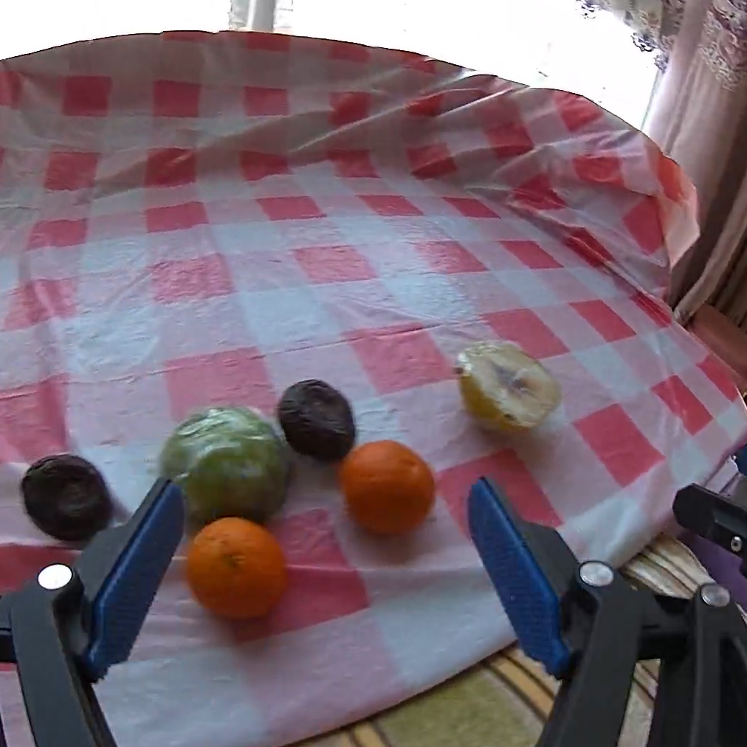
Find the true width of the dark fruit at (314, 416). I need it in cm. Approx. 3.8 centimetres.
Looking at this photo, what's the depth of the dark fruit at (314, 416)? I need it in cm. Approx. 20.4 centimetres.
